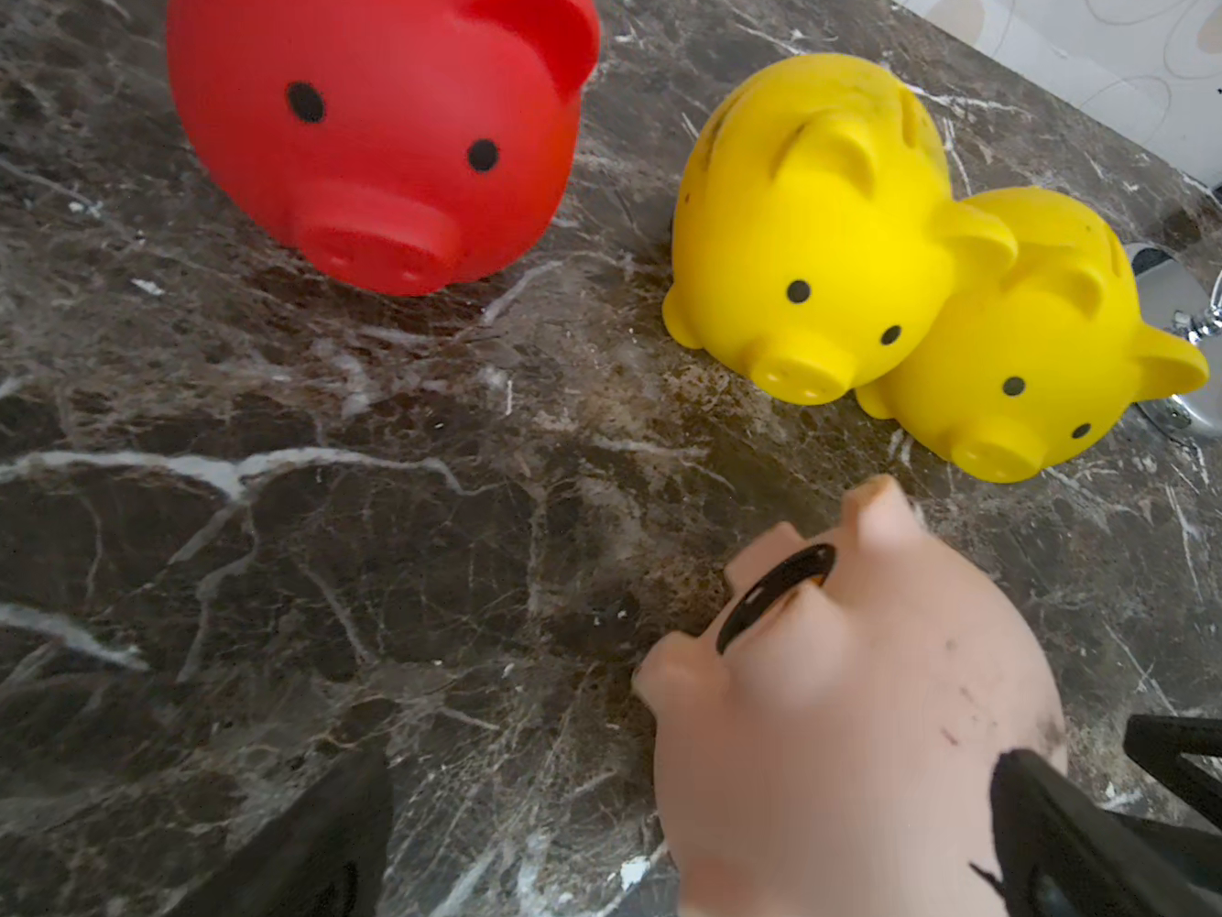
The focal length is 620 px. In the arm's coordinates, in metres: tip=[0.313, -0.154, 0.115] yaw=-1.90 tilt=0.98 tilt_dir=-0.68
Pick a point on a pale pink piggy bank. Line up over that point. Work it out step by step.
Pale pink piggy bank: pixel (844, 707)
Where the gripper would land: (523, 760)
Gap right in the picture: about 0.048 m
Gap up in the picture: about 0.011 m
Picture right, in the arm's axes = (cos(yaw), sin(yaw)) = (cos(-1.90), sin(-1.90)) = (-0.323, -0.946)
Picture up, in the arm's axes = (-sin(yaw), cos(yaw)) = (0.946, -0.323)
Move = gap right * picture right + gap up * picture up = 0.048 * (-0.323, -0.946) + 0.011 * (0.946, -0.323) = (-0.005, -0.049) m
Target = tip + move = (0.313, -0.154) + (-0.005, -0.049) = (0.308, -0.203) m
Distance to move = sqrt((-0.005)^2 + (-0.049)^2) = 0.049 m
Lined up to begin with (within 0.02 m)? 0.049 >= 0.02, so no
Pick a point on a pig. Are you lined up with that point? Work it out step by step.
Pig: pixel (825, 245)
Where the gripper would land: (523, 760)
Gap right in the picture: about 0.055 m
Gap up in the picture: about 0.132 m
Picture right, in the arm's axes = (cos(yaw), sin(yaw)) = (cos(-1.90), sin(-1.90)) = (-0.323, -0.946)
Picture up, in the arm's axes = (-sin(yaw), cos(yaw)) = (0.946, -0.323)
Move = gap right * picture right + gap up * picture up = 0.055 * (-0.323, -0.946) + 0.132 * (0.946, -0.323) = (0.107, -0.095) m
Target = tip + move = (0.313, -0.154) + (0.107, -0.095) = (0.420, -0.249) m
Distance to move = sqrt(0.107^2 + (-0.095)^2) = 0.143 m
Lined up (within 0.02 m)? 0.143 >= 0.02, so no
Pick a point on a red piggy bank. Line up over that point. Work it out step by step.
Red piggy bank: pixel (386, 36)
Where the gripper would land: (523, 760)
Gap right in the picture: about -0.066 m
Gap up in the picture: about 0.132 m
Picture right, in the arm's axes = (cos(yaw), sin(yaw)) = (cos(-1.90), sin(-1.90)) = (-0.323, -0.946)
Picture up, in the arm's axes = (-sin(yaw), cos(yaw)) = (0.946, -0.323)
Move = gap right * picture right + gap up * picture up = -0.066 * (-0.323, -0.946) + 0.132 * (0.946, -0.323) = (0.146, 0.020) m
Target = tip + move = (0.313, -0.154) + (0.146, 0.020) = (0.459, -0.134) m
Distance to move = sqrt(0.146^2 + 0.020^2) = 0.147 m
Lined up to begin with (within 0.02 m)? 0.147 >= 0.02, so no
